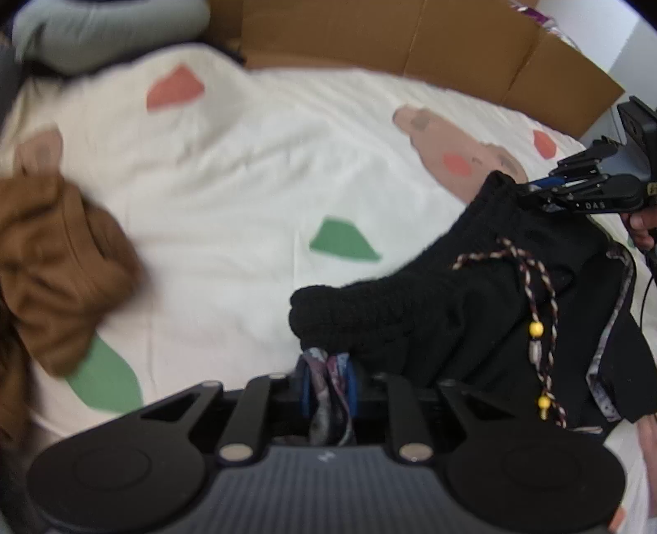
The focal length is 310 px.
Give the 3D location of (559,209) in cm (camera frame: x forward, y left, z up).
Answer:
(25.8, -24.6, 6.7)

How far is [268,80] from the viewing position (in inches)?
13.35

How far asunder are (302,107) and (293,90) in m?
0.041

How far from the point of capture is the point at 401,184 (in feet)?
0.954

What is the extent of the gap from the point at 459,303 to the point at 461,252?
0.067 metres

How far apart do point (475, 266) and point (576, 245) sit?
0.143m

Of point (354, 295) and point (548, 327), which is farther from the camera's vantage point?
point (548, 327)

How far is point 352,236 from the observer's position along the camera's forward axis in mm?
251

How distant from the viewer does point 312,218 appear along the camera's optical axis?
252mm

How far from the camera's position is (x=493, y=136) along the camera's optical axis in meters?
0.393

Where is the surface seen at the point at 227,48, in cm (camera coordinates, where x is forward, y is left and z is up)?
(37.8, 15.8, 34.9)

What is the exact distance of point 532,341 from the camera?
18.5 centimetres

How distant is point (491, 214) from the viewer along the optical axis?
0.256m

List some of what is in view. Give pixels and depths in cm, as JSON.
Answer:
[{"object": "black garment", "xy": [433, 296], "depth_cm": 17.4}, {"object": "cream bedsheet", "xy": [255, 197], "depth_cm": 25.1}]

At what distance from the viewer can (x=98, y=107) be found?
0.217 metres

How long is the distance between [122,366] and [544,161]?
60.2cm

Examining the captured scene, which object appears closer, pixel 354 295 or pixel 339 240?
pixel 354 295

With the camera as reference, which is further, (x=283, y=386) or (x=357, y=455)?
(x=283, y=386)
